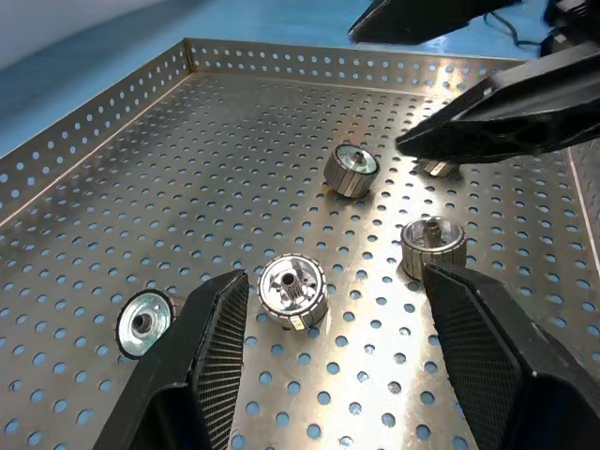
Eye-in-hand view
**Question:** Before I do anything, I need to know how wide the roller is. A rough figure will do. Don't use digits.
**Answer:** four centimetres

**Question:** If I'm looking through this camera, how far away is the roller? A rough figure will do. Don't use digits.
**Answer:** twenty centimetres

